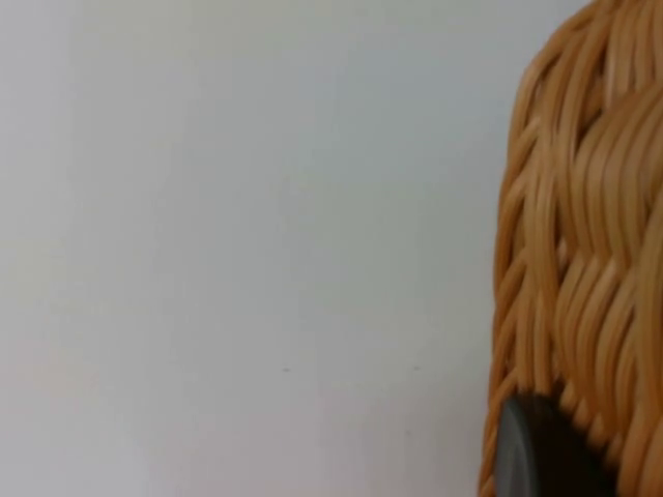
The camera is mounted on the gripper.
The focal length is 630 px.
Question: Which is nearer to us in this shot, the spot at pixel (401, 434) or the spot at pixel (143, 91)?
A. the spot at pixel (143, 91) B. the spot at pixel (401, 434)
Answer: A

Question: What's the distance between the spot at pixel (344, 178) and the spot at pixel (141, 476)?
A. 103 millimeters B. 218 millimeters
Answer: A

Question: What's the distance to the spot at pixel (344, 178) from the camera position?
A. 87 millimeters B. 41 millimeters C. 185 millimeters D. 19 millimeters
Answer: C

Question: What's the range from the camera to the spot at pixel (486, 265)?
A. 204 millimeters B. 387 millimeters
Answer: A

